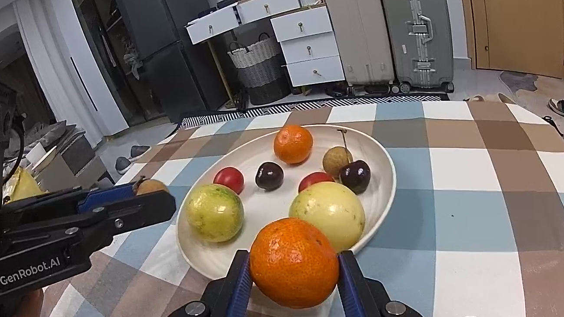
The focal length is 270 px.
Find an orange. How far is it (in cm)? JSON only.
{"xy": [294, 265], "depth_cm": 10.0}
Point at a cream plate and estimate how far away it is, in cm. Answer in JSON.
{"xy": [210, 258], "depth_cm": 21.0}
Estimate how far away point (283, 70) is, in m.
1.682
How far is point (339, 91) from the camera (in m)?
1.538
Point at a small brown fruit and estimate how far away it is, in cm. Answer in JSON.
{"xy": [338, 157], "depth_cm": 23.4}
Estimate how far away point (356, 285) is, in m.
0.093
